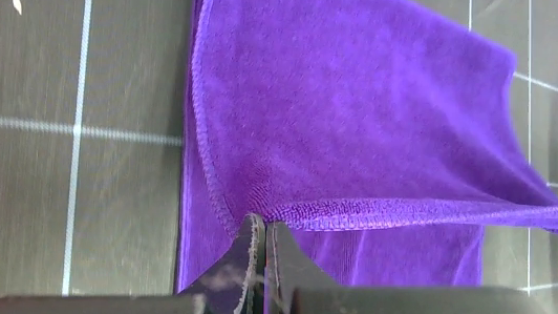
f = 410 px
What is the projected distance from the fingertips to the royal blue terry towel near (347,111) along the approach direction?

Estimated 0.131 m.

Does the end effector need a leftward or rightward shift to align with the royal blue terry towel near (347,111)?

The royal blue terry towel near (347,111)? right.

